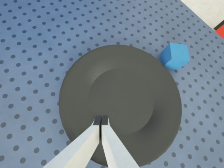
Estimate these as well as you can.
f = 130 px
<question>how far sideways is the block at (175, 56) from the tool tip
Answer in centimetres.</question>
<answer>12.5 to the right</answer>
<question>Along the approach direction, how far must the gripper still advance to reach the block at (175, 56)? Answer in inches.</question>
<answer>3.6</answer>
